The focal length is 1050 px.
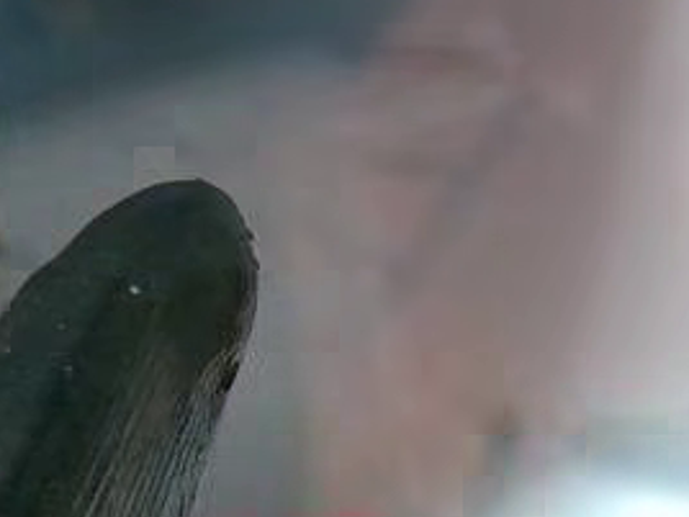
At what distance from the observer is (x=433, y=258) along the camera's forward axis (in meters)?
0.474

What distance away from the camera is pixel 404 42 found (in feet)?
1.429

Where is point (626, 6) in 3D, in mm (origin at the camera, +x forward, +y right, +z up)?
(364, 102, 91)

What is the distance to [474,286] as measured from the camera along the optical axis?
0.466 m

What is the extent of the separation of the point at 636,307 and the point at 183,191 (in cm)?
34.5

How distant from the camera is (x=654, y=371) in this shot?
16.61 inches

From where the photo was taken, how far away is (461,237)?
460 mm

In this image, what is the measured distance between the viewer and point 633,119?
38.1 cm

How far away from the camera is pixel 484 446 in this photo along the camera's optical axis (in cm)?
47.7

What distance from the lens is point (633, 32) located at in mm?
366

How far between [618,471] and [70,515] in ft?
1.332

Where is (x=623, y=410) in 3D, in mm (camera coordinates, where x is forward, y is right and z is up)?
(440, 119, -66)

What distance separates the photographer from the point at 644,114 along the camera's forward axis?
1.237 ft

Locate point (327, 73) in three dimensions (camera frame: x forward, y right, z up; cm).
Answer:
(43.5, -0.7, 7.7)

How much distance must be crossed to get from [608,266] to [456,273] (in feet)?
0.257

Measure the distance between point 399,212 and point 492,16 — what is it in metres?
0.105
